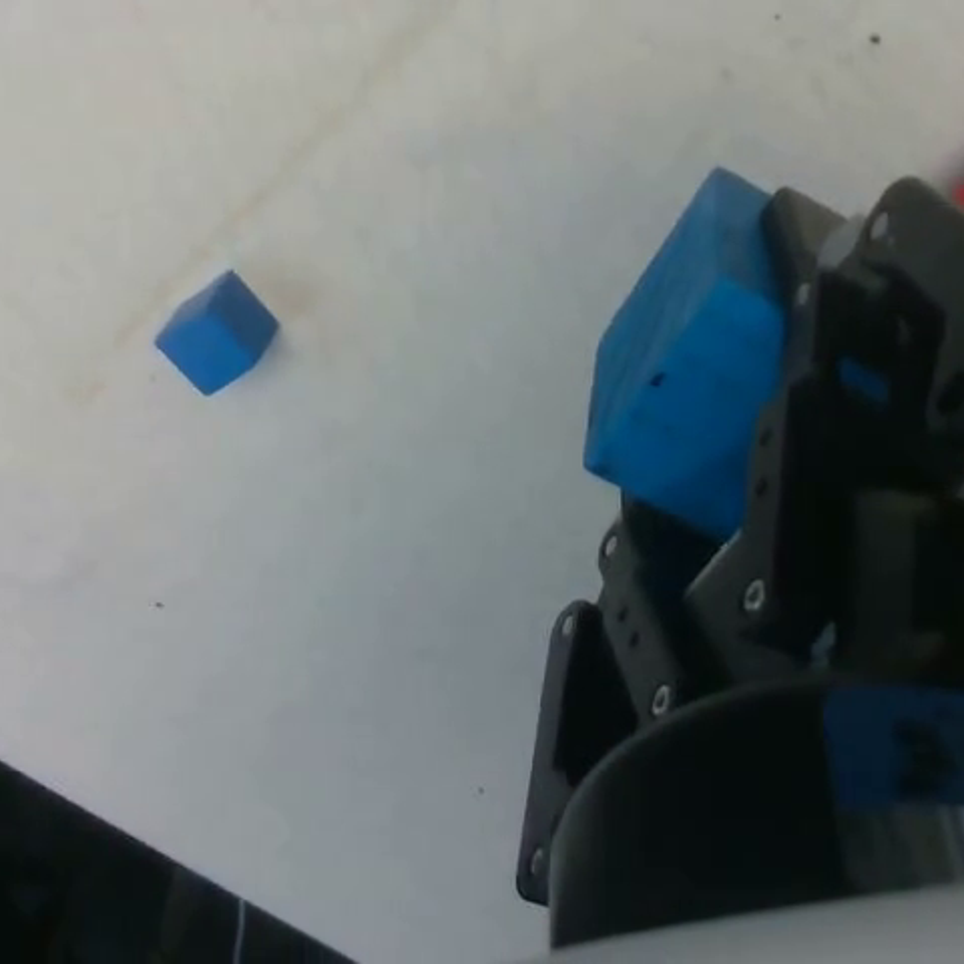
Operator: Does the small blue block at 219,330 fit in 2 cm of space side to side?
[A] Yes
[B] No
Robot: B
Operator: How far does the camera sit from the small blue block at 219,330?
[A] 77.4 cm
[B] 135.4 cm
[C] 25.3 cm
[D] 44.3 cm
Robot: D
